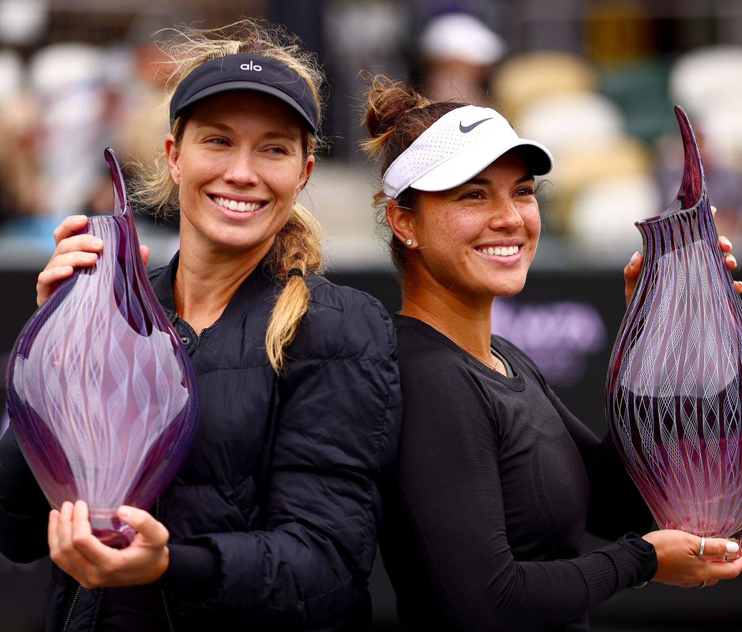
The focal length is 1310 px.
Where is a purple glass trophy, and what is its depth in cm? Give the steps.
Pixel: (104, 383)
Edges: (104, 540), (107, 149)
Size in pixels = √((107 - 104)² + (540 - 149)²) = 391 px
Physical size ≈ 40.0 cm
Depth = focal length · physical size / size in pixels = 1310 · 40.0 / 391 = 134.0 cm
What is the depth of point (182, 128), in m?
1.507
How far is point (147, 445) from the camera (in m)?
1.331
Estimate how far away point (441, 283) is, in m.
1.606
